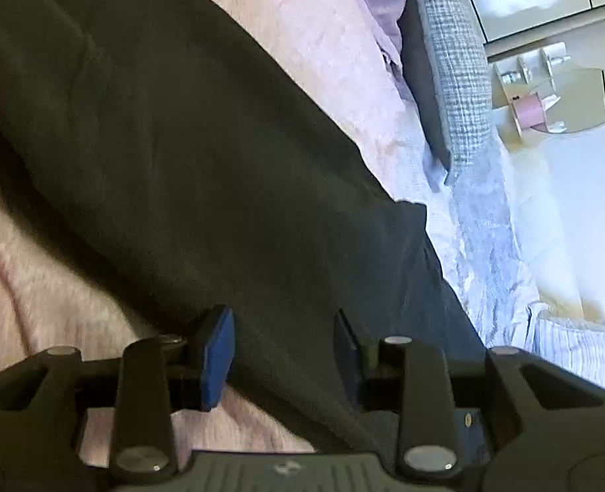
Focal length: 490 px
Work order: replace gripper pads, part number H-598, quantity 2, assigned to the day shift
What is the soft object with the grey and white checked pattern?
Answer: It is a cushion.
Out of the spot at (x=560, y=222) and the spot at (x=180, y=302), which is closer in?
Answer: spot at (x=180, y=302)
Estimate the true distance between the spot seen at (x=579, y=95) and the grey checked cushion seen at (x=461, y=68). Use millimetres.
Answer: 1591
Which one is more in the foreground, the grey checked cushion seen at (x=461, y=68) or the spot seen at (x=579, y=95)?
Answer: grey checked cushion
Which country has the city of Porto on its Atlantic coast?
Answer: Porto is in Portugal.
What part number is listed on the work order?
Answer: The part number is H-598.
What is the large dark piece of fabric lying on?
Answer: It is lying on a soft pink blanket.
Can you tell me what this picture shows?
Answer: A gripper is held over a large dark piece of cloth spread on pink bedding, with a checked cushion and a pale wall area in the background.
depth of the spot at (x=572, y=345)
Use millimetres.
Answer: 1056
